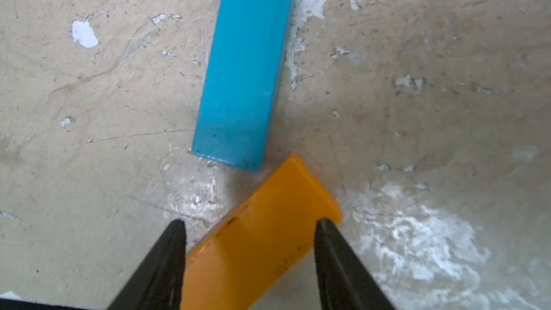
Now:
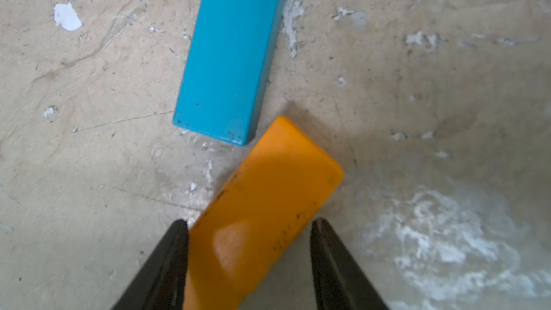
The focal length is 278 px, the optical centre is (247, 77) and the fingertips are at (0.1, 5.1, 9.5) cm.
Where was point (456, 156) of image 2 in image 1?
[432, 188]
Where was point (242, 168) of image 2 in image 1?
[253, 200]
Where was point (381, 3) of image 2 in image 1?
[375, 46]
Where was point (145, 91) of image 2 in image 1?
[157, 110]
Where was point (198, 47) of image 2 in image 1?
[213, 76]
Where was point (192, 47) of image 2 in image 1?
[206, 76]
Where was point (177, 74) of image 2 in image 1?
[186, 96]
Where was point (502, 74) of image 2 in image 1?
[478, 119]
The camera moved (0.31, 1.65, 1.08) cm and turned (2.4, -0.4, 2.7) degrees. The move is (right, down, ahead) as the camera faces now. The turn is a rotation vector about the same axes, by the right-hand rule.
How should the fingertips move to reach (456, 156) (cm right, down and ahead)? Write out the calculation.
In image 1: (432, 188)
Lens distortion: small, but non-square pixels can throw off triangulation
Depth ≈ 9.8 cm
Right of the camera ≈ 7.3 cm
Down from the camera ≈ 2.6 cm
Offset = (right, down, depth) - fingertips = (7.3, 2.6, 9.8) - (0.1, 5.1, 9.5) = (7.2, -2.5, 0.3) cm
Between the fingers? no
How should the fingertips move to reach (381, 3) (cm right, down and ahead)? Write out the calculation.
In image 1: (375, 46)
Lens distortion: small
With the camera's turn undone = (375, 46) rotated by (-2.4, 0.4, -2.7) degrees = (375, 52)
Disparity in y = 52 - 3 = 49 px
Pixels from centre = 52 - 77 = -25 px
Depth = (focal length × move down - pixels from centre × move ahead) / disparity = (278 × 1.65 - (-25) × 1.08) / 49 = (458.7 - (-27)) / 49 = 485.7 / 49 = 9.9 cm
Right of the camera ≈ 4.8 cm
Down from the camera ≈ -2.4 cm
Offset = (right, down, depth) - fingertips = (4.8, -2.4, 9.9) - (0.1, 5.1, 9.5) = (4.7, -7.5, 0.4) cm
Between the fingers? no
